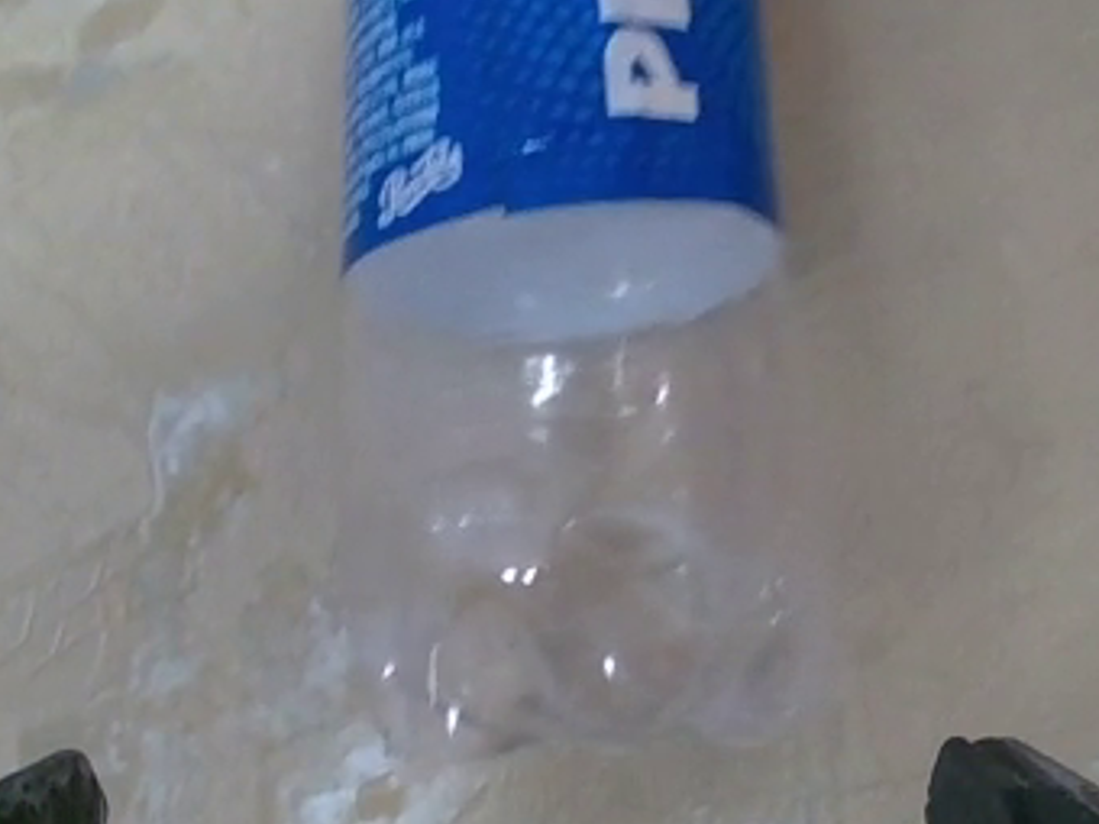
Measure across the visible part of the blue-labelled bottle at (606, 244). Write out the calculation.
Physical size ≈ 5.6 cm
Endpoints: (347, 257), (780, 236)
Apparent size = √((780 - 347)² + (257 - 236)²) = 434 px
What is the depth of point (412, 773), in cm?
22.3
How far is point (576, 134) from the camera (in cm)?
16.7
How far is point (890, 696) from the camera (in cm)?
20.5
